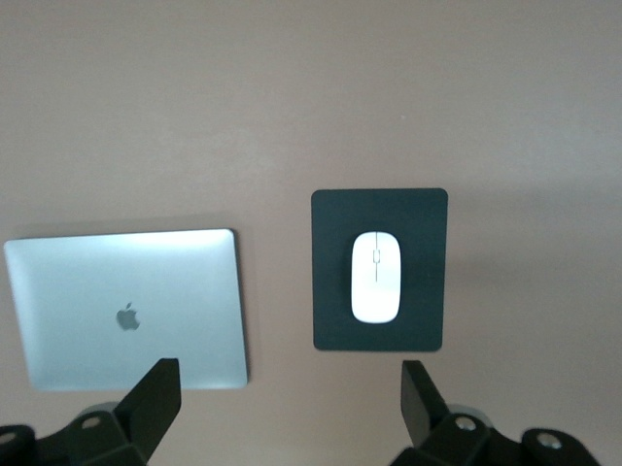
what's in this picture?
a closed silver laptop sits on a plain beige surface to the left of a white mouse on a dark pad, with black gripper fingers at the bottom edge.
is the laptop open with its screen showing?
no, the laptop is closed with its lid facing up.
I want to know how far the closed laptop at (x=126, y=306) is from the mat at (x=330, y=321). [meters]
About 0.267 m.
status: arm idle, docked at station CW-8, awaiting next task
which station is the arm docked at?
it's docked at station CW-8.
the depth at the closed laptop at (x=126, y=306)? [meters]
Close to 0.489 m.
